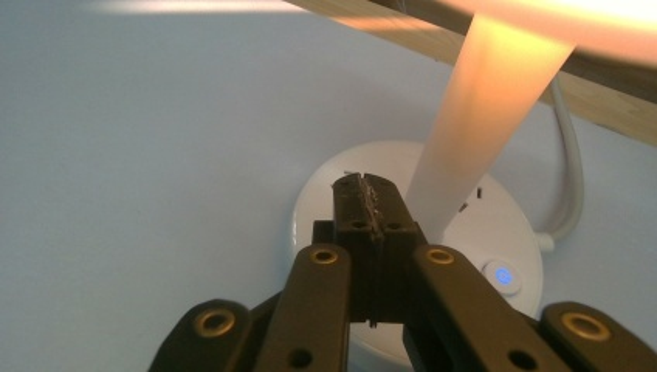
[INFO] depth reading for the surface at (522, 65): 76 mm
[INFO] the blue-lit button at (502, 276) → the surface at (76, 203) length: 219 mm
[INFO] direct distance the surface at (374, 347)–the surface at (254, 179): 118 mm
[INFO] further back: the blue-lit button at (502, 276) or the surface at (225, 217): the surface at (225, 217)
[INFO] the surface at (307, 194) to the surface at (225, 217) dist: 54 mm
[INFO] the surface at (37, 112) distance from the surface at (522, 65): 278 mm
